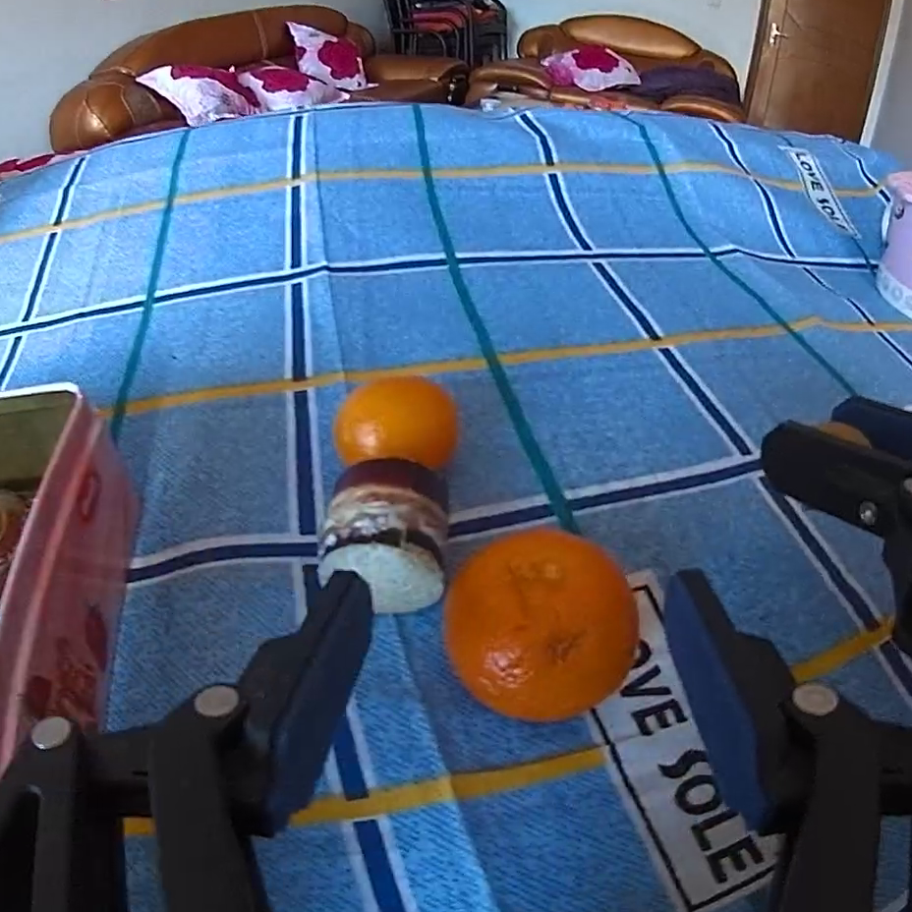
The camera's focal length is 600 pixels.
For a 59 mm opening, is the large orange at x=537, y=615 narrow enough? Write 1 for yes and 0 for no.
1

Hey, which is nearer the camera, the blue cloth or the large orange at x=537, y=615? Answer in a sentence.
The large orange is closest.

Could you tell me how far apart the blue cloth at x=624, y=296 and the large orange at x=537, y=615 really are? Tell me briefly.
205 mm or so.

